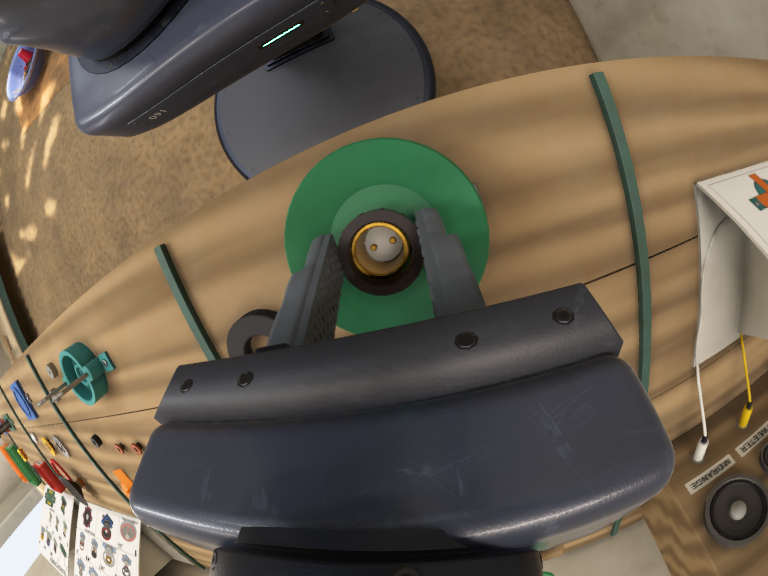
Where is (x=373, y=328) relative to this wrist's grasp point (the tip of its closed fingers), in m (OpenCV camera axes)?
(-0.003, 0.047, 0.035)

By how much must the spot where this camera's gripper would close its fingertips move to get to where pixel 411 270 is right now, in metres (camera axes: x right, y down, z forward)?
(0.016, 0.015, -0.003)

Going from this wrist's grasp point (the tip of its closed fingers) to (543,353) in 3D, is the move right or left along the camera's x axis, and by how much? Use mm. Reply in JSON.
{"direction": "right", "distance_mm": 32}

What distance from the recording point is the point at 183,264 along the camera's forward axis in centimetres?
23.8

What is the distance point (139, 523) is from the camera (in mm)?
434

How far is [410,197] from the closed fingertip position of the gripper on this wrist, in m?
0.04

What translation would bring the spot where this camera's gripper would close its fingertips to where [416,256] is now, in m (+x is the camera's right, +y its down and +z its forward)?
(0.018, 0.009, -0.005)

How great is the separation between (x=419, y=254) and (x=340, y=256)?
3.7 cm

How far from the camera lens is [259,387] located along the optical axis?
66 millimetres

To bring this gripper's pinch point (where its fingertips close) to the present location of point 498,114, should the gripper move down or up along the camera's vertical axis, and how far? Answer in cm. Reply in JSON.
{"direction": "up", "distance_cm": 9.2}

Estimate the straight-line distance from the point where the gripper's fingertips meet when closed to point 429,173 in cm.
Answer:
4.6

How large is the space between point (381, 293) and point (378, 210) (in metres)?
0.04

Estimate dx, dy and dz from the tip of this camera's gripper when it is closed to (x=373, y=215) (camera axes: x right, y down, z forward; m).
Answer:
(-0.002, -0.010, -0.009)

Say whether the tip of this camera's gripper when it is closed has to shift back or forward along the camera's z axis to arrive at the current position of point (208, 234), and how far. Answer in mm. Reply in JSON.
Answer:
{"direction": "forward", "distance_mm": 73}

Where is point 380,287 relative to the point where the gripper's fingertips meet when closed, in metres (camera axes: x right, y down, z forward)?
(0.001, 0.023, 0.001)

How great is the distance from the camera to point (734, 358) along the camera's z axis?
0.723 feet

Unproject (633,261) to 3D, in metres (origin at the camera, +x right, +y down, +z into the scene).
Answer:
(0.199, -0.021, 0.205)

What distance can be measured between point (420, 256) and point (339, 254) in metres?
0.04

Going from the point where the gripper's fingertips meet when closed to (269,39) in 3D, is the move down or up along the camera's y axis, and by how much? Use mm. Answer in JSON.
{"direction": "up", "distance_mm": 148}

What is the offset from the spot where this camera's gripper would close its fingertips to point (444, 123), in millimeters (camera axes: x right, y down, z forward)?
(42, -84, 36)
